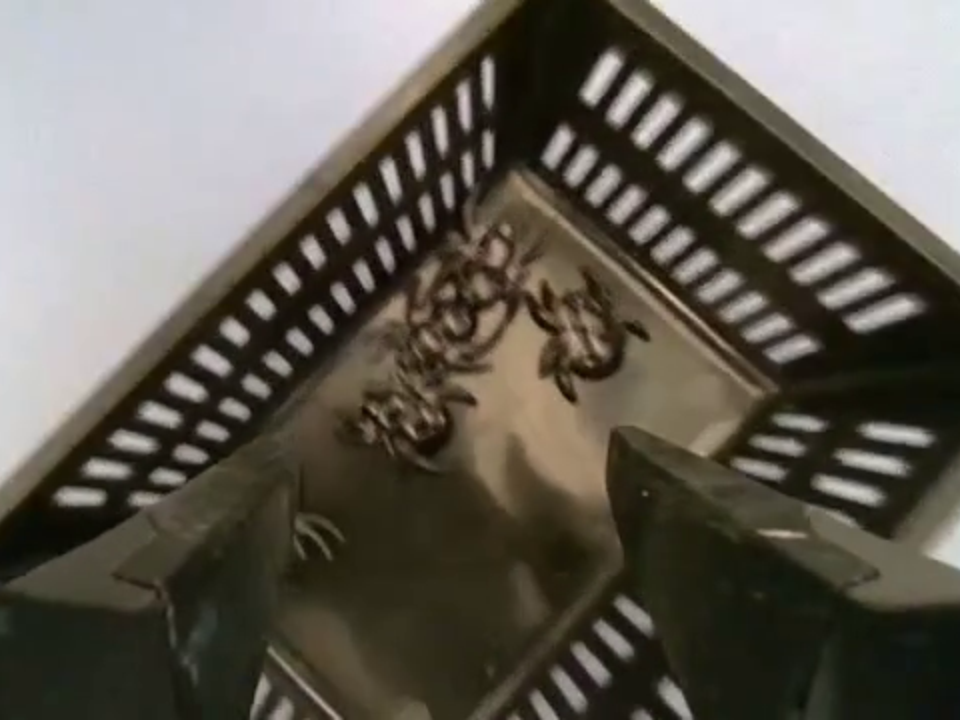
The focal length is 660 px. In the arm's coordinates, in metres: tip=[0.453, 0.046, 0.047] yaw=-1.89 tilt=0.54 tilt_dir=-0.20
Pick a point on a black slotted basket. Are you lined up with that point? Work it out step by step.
Black slotted basket: pixel (569, 91)
Where the gripper would land: (449, 472)
Gap right in the picture ≈ 0.025 m
Gap up in the picture ≈ 0.077 m
Picture right, in the arm's axes = (cos(yaw), sin(yaw)) = (cos(-1.89), sin(-1.89)) = (-0.314, -0.949)
Picture up, in the arm's axes = (-sin(yaw), cos(yaw)) = (0.949, -0.314)
Move = gap right × picture right + gap up × picture up = 0.025 × (-0.314, -0.949) + 0.077 × (0.949, -0.314) = (0.065, -0.048) m
Target = tip + move = (0.453, 0.046) + (0.065, -0.048) = (0.518, -0.002) m
Length of the move = √(0.065² + (-0.048)²) = 0.081 m
Lined up (within 0.02 m)? 0.081 ≥ 0.02, so no
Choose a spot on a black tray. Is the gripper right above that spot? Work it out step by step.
Black tray: pixel (819, 347)
Where the gripper would land: (449, 472)
Gap right in the picture ≈ 0.078 m
Gap up in the picture ≈ 0.026 m
Picture right, in the arm's axes = (cos(yaw), sin(yaw)) = (cos(-1.89), sin(-1.89)) = (-0.314, -0.949)
Picture up, in the arm's axes = (-sin(yaw), cos(yaw)) = (0.949, -0.314)
Move = gap right × picture right + gap up × picture up = 0.078 × (-0.314, -0.949) + 0.026 × (0.949, -0.314) = (0.000, -0.082) m
Target = tip + move = (0.453, 0.046) + (0.000, -0.082) = (0.453, -0.036) m
Length of the move = √(0.000² + (-0.082)²) = 0.082 m
Lined up (within 0.02 m)? 0.082 ≥ 0.02, so no
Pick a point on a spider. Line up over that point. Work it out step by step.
Spider: pixel (583, 353)
Where the gripper would land: (449, 472)
Gap right in the picture ≈ 0.033 m
Gap up in the picture ≈ 0.028 m
Picture right, in the arm's axes = (cos(yaw), sin(yaw)) = (cos(-1.89), sin(-1.89)) = (-0.314, -0.949)
Picture up, in the arm's axes = (-sin(yaw), cos(yaw)) = (0.949, -0.314)
Move = gap right × picture right + gap up × picture up = 0.033 × (-0.314, -0.949) + 0.028 × (0.949, -0.314) = (0.016, -0.040) m
Target = tip + move = (0.453, 0.046) + (0.016, -0.040) = (0.469, 0.006) m
Length of the move = √(0.016² + (-0.040)²) = 0.043 m
Already lined up (within 0.02 m)? 0.043 ≥ 0.02, so no
